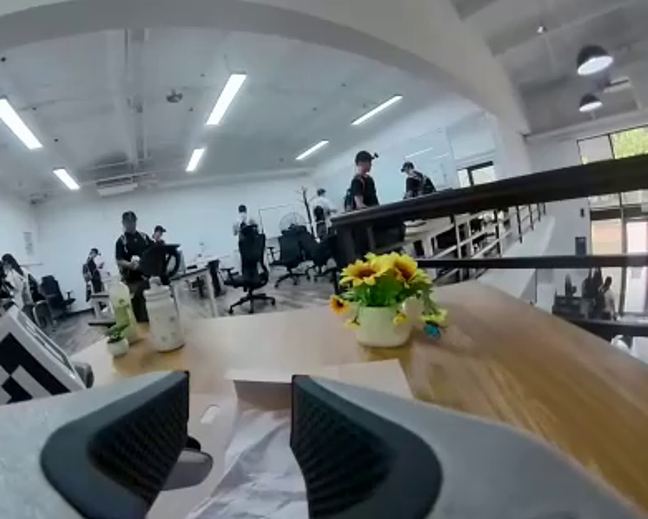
nearest to cam (point (75,45)|point (259,77)) - point (75,45)
more distant: point (360,332) or point (261,239) - point (261,239)
point (466,156) or point (189,95) farther away - point (466,156)
point (319,292) distance to camera - 3.65 metres
spatial distance point (319,292) to point (259,77) - 3.48 metres
